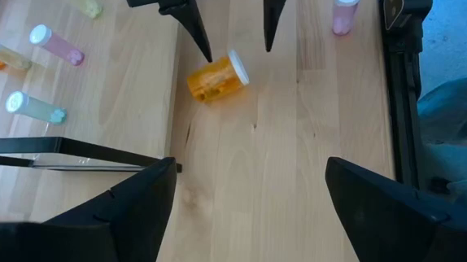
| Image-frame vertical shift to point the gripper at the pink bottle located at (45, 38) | up |
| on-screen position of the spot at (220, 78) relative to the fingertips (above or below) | above |
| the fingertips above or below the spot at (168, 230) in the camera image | above |
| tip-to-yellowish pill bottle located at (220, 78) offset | left by 17 millimetres, up by 2 millimetres, forward by 218 millimetres |
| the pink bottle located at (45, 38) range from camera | 322 millimetres |
